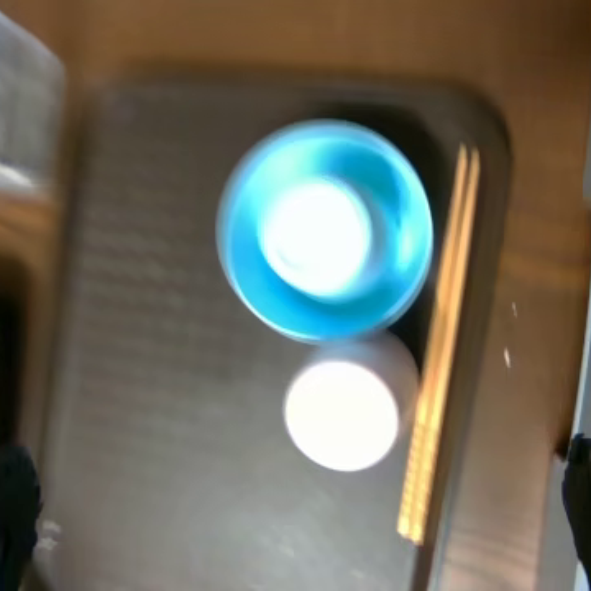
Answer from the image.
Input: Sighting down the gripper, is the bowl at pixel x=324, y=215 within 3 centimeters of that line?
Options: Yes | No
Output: Yes
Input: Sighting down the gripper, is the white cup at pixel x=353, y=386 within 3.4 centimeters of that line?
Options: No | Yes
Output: No
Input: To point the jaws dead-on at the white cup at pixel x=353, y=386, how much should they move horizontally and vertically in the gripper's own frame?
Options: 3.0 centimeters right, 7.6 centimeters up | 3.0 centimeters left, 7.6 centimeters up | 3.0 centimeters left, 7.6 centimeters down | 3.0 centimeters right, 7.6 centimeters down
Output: 3.0 centimeters right, 7.6 centimeters down
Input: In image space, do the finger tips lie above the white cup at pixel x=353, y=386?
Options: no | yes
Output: no
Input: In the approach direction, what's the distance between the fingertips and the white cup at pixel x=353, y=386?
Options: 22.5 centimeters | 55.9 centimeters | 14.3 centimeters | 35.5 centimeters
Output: 14.3 centimeters
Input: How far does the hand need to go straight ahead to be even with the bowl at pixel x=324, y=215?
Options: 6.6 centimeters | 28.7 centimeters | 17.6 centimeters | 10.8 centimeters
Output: 17.6 centimeters
